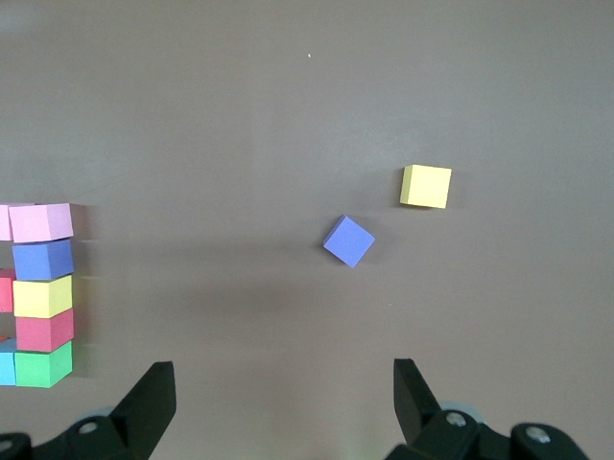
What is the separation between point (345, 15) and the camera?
606 millimetres

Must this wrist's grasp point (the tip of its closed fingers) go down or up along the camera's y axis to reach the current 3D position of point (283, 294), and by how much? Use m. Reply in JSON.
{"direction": "down", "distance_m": 0.054}

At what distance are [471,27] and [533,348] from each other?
567mm

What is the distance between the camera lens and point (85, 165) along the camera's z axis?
0.652m

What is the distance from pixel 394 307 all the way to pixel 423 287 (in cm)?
6.1

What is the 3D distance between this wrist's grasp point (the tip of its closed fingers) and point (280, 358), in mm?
550

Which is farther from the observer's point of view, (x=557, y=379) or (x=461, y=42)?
(x=557, y=379)

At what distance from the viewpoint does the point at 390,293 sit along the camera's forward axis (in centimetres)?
66.1

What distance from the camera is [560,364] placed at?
665 millimetres

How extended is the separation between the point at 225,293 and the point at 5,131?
19.02 inches

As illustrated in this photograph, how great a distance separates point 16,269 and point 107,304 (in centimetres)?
15.2

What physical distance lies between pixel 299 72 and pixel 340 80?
0.069 m

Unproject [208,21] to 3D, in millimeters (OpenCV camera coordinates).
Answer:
(-168, -351, 614)

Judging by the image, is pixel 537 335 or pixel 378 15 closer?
pixel 378 15

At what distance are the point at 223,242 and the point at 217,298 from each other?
103 millimetres

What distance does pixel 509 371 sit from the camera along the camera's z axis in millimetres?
670

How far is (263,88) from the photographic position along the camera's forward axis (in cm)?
62.5

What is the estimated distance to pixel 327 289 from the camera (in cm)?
66.5

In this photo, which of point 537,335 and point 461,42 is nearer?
point 461,42

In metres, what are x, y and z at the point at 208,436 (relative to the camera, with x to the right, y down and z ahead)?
(-0.193, 0.395, 0.708)

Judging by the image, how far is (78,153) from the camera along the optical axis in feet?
2.134

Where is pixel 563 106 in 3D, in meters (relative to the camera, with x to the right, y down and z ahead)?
(0.423, -0.208, 0.611)

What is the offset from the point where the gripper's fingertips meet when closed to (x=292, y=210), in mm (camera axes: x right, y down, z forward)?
(-19, -97, 486)

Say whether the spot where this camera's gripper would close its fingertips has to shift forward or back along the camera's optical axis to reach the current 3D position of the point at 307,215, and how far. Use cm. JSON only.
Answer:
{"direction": "forward", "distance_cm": 48.5}

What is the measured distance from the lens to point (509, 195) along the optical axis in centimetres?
63.2
